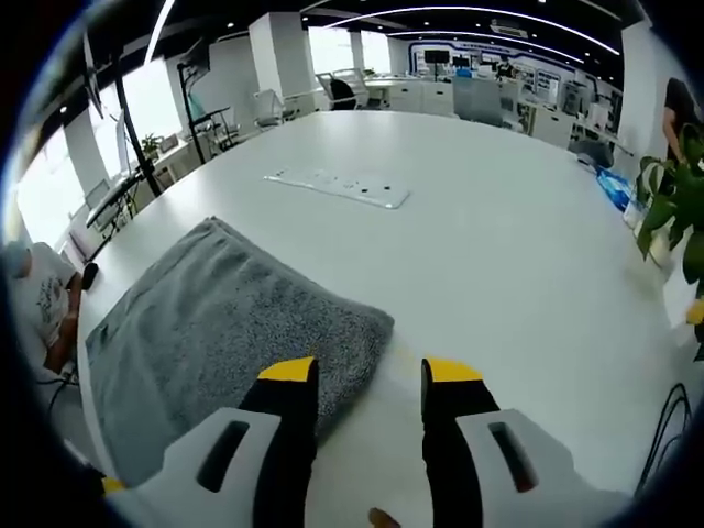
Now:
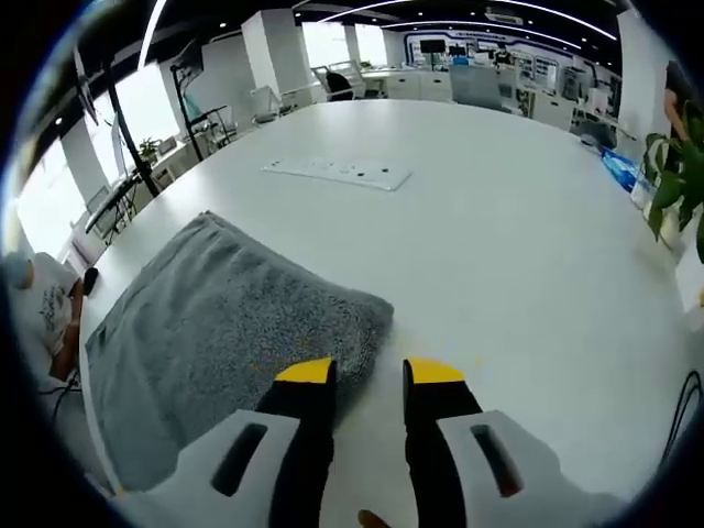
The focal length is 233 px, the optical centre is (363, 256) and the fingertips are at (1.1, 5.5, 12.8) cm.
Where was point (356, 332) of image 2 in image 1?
[362, 341]
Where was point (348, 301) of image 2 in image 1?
[353, 313]
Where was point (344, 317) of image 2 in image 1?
[350, 327]
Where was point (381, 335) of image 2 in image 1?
[383, 344]
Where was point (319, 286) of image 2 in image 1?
[326, 298]
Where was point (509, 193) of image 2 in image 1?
[505, 213]
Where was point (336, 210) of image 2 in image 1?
[339, 225]
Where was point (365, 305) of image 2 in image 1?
[370, 317]
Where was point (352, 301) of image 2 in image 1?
[357, 313]
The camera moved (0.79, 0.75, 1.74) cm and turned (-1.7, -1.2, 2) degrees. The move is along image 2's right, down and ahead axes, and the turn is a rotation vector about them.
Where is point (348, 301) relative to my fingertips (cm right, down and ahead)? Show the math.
In image 1: (353, 313)
Lens distortion: small
Without the rotation = (353, 313) rotated by (1.7, 1.2, -2) degrees = (360, 306)
Shift in x = 360 − 348 = 12 px
Pixels from centre = 360 − 363 = -3 px
Depth = (focal length × move right − pixels from centre × move ahead) / shift = (233 × 0.79 − (-3) × 1.74) / 12 = (184.07 − (-5.22)) / 12 = 189.29 / 12 = 15.8 cm
Right of the camera = (x − centre x) × depth / focal length = (348 − 363) × 15.8 / 233 = -1.0 cm
Down from the camera = (y − centre y) × depth / focal length = (301 − 256) × 15.8 / 233 = 3.1 cm
Offset = (right, down, depth) − fingertips = (-1.0, 3.1, 15.8) − (1.1, 5.5, 12.8) = (-2.1, -2.4, 3.0) cm
Between the fingers? no
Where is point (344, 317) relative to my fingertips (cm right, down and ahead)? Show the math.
In image 1: (350, 327)
Lens distortion: small
Without the rotation = (350, 327) rotated by (1.7, 1.2, -2) degrees = (357, 320)
Shift in x = 357 − 344 = 13 px
Pixels from centre = 357 − 363 = -6 px
Depth = (focal length × move right − pixels from centre × move ahead) / shift = (233 × 0.79 − (-6) × 1.74) / 13 = (184.07 − (-10.44)) / 13 = 194.51 / 13 = 15.0 cm
Right of the camera = (x − centre x) × depth / focal length = (344 − 363) × 15.0 / 233 = -1.2 cm
Down from the camera = (y − centre y) × depth / focal length = (317 − 256) × 15.0 / 233 = 3.9 cm
Offset = (right, down, depth) − fingertips = (-1.2, 3.9, 15.0) − (1.1, 5.5, 12.8) = (-2.3, -1.6, 2.2) cm
Between the fingers? no
